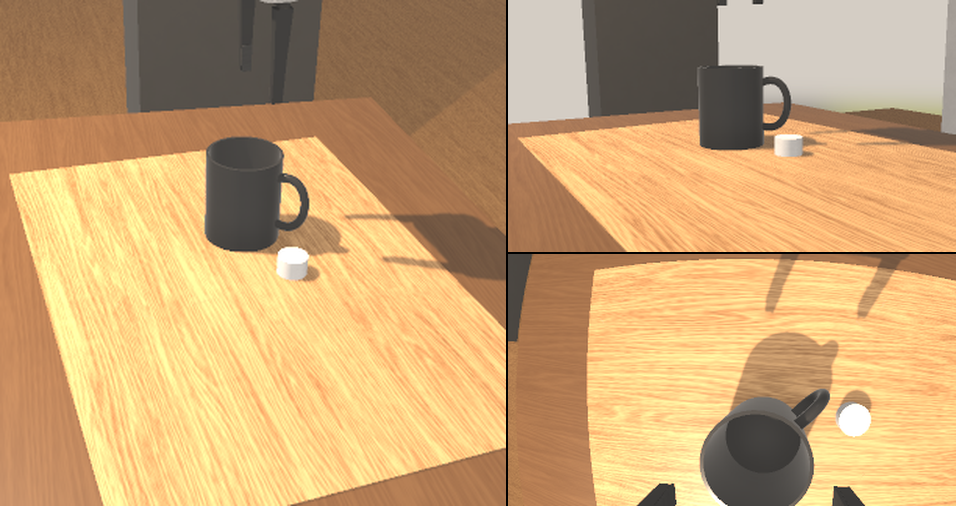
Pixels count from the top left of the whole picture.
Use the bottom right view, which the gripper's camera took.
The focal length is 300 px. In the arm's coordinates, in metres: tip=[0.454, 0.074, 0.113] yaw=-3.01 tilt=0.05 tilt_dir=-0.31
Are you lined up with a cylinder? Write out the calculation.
Cylinder: at (853, 419)
Spot straight below the gripper: (767, 427)
Error right in the image ≈ 0.086 m
Error up in the image ≈ 0.011 m
Image right, in the arm's axes = (cos(yaw), sin(yaw)) = (cos(-3.01), sin(-3.01)) = (-0.991, -0.131)
Image up, in the arm's axes = (-sin(yaw), cos(yaw)) = (0.131, -0.991)
Move = error right · image right + error up · image up = 0.086 · (-0.991, -0.131) + 0.011 · (0.131, -0.991) = (-0.084, -0.022) m
Goal = tip + move = (0.454, 0.074) + (-0.084, -0.022) = (0.370, 0.052) m
Length of the move = √((-0.084)² + (-0.022)²) = 0.087 m
Lined up (within 0.02 m)? 0.087 ≥ 0.02, so no
